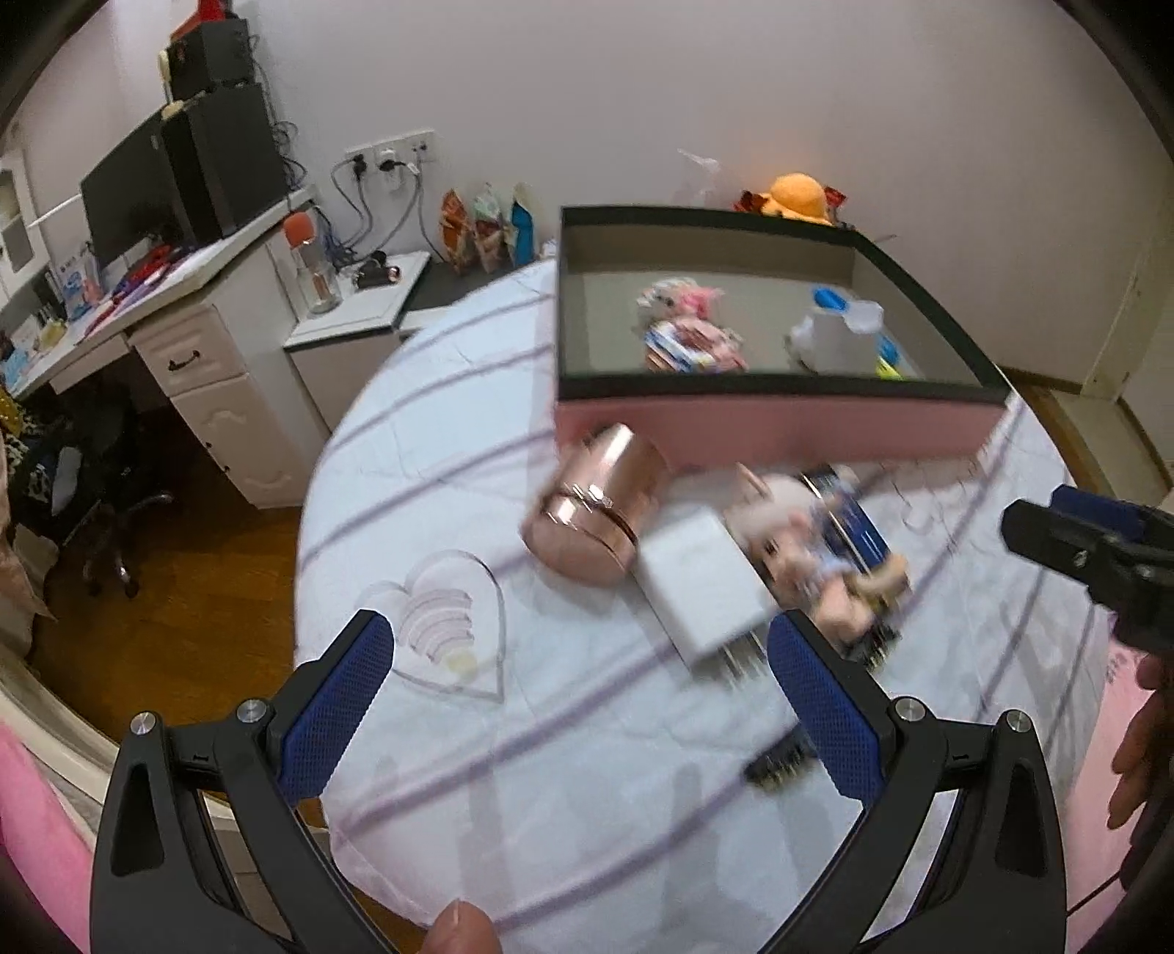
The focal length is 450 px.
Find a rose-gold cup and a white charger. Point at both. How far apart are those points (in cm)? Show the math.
Rose-gold cup: pixel (585, 525), depth ≈ 16.0 cm
White charger: pixel (706, 594), depth ≈ 15.9 cm
Gap in the image plane ≈ 5.2 cm
Depth gap = 16.0 − 15.9 = 0.1 cm
Total distance = √(gap in the image plane² + depth gap²) = √(5.2² + 0.1²) = 5.2 cm
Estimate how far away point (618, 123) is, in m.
0.847
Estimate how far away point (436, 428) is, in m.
0.245
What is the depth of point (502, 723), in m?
0.149
